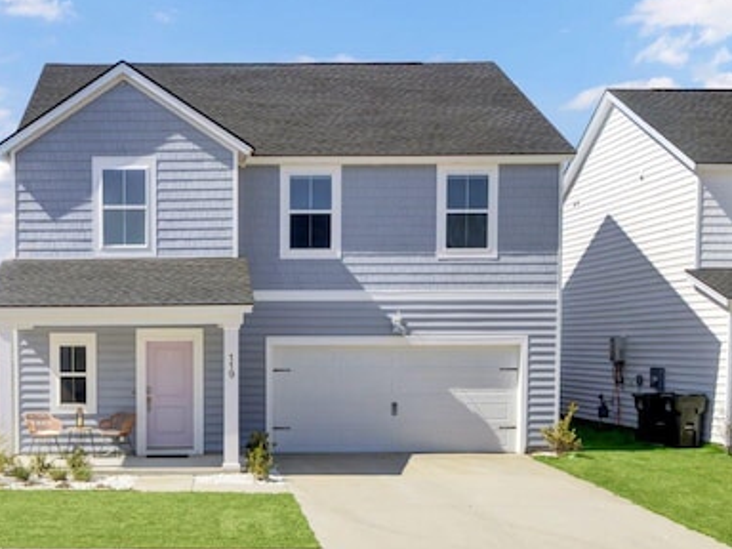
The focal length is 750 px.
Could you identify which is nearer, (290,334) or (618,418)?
(290,334)

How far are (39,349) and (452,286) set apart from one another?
8131mm

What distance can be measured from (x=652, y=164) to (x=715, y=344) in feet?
14.2

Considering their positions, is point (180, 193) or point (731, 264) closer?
point (180, 193)

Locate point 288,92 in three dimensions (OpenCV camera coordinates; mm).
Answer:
(-1779, -4183, 17067)

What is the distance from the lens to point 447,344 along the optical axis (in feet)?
50.3

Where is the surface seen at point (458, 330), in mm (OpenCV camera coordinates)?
(1800, 1103, 15338)

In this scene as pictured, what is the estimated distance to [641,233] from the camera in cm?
1852

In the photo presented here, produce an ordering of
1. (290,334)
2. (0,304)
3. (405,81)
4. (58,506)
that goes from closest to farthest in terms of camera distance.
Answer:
(58,506) < (0,304) < (290,334) < (405,81)

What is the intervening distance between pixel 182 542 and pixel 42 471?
451cm

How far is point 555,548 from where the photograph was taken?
9446mm

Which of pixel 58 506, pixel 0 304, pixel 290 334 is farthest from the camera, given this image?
pixel 290 334

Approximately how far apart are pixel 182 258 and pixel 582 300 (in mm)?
11860

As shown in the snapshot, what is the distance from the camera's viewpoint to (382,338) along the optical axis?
15.1 m

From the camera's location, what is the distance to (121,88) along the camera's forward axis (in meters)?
13.8

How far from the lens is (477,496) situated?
1199cm

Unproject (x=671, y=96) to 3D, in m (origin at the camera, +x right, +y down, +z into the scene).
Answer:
(7.46, -4.41, 19.30)

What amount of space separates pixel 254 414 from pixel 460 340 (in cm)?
433

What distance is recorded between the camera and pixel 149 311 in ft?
41.4

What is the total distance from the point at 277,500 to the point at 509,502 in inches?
137

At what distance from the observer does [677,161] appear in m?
16.9

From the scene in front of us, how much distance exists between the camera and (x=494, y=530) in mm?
10081

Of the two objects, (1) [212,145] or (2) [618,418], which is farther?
(2) [618,418]
